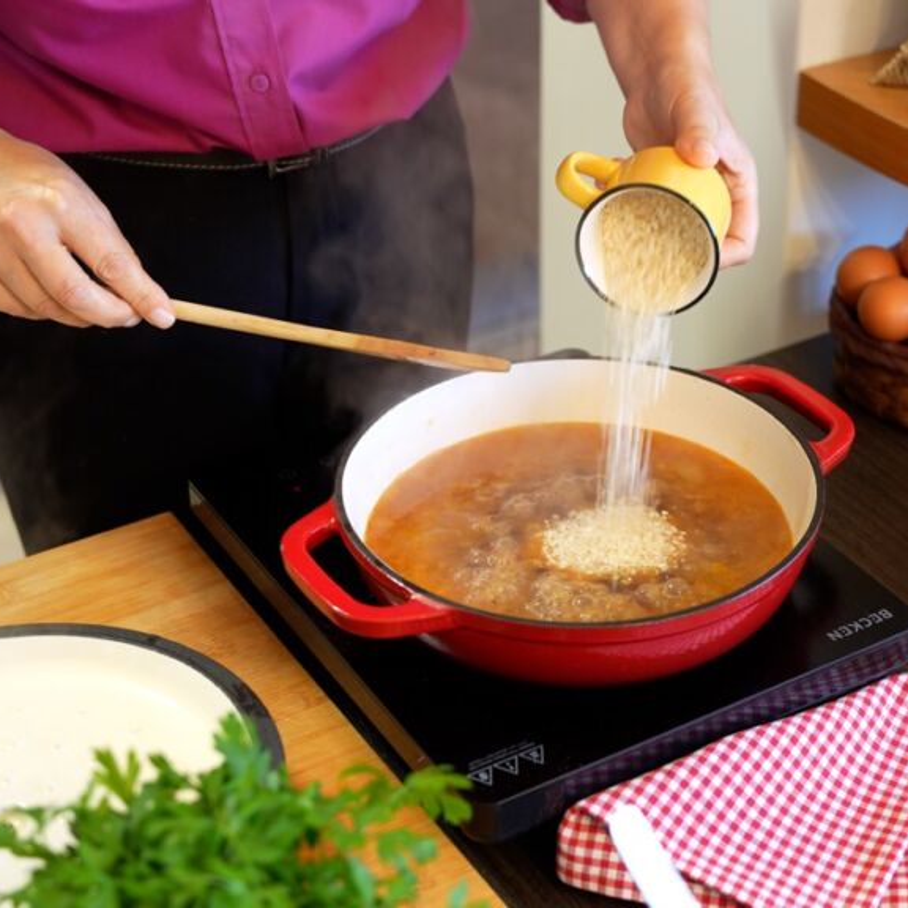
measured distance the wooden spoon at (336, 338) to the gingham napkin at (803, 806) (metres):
0.40
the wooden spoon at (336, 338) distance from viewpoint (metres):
1.41
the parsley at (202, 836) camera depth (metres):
1.04
